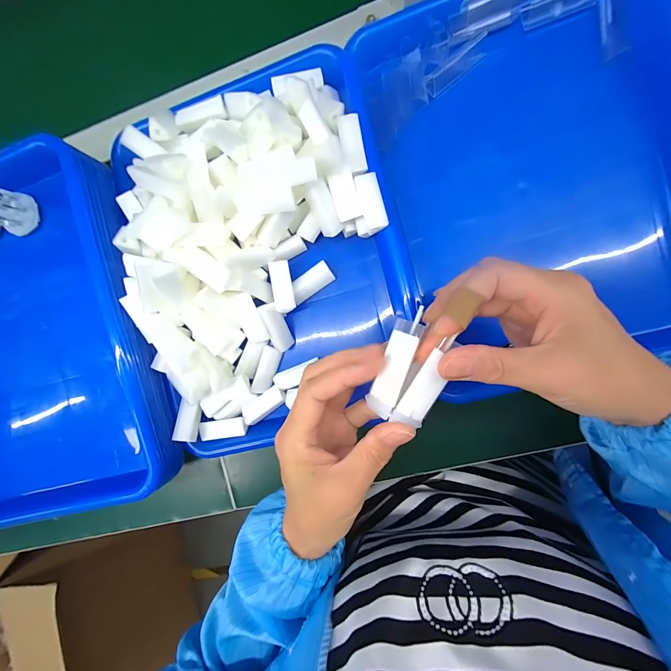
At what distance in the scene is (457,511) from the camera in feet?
0.873

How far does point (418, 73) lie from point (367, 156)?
0.091 m

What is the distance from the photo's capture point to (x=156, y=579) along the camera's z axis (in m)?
1.009

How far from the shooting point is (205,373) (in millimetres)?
267

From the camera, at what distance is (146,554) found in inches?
39.54

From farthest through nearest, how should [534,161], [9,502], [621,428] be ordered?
[9,502]
[534,161]
[621,428]

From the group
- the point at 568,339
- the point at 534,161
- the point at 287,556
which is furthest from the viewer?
the point at 534,161

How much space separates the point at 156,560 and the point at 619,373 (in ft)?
4.375

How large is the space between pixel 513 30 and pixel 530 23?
0.044ft

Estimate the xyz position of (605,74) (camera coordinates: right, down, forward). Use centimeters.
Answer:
(22.2, -21.5, 25.8)

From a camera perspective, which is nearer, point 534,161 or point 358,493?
point 358,493

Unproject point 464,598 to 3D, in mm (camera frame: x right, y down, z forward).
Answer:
(75, 153, 182)

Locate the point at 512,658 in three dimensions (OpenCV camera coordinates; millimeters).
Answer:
(88, 160, 155)

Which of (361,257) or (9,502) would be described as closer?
(361,257)

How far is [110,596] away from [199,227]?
120.3cm

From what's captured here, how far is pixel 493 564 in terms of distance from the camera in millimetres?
191

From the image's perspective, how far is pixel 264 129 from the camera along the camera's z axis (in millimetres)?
235

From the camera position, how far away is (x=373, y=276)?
29.6 centimetres

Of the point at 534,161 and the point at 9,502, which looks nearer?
the point at 534,161

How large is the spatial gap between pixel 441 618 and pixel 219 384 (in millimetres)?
222

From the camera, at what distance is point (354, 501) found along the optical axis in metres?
0.196

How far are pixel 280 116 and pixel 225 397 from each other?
247 mm

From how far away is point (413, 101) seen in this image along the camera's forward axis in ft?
0.898
